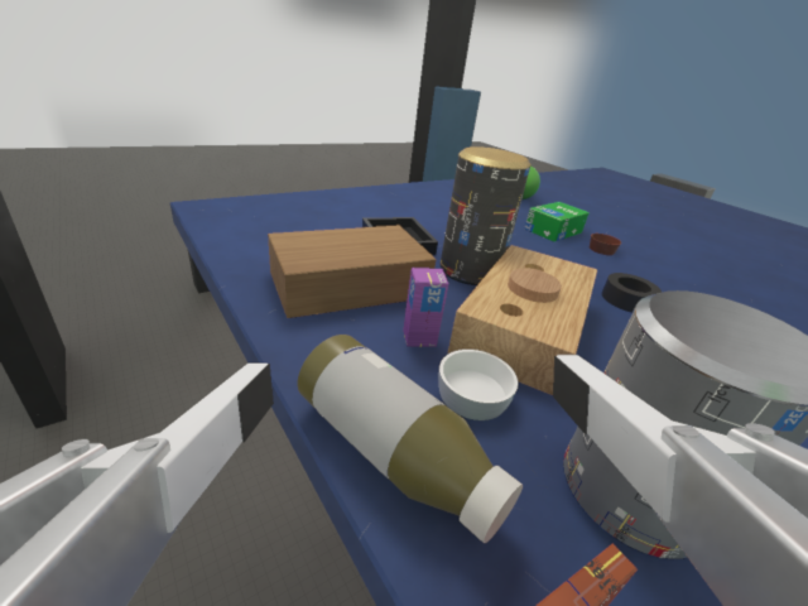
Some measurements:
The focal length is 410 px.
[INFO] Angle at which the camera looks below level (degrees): 31 deg
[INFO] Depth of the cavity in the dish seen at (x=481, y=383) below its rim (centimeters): 1.6 cm
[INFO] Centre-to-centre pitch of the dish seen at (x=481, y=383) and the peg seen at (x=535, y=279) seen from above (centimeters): 10.3 cm
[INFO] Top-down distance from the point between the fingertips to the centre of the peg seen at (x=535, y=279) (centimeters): 21.1 cm
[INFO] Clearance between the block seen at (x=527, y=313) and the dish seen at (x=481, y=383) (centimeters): 0.6 cm
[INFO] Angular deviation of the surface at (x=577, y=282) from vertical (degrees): 90 deg
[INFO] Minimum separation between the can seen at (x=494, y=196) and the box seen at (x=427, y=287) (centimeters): 9.2 cm
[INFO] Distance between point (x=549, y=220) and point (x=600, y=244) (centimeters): 7.0 cm
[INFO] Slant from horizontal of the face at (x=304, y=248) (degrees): 0 deg
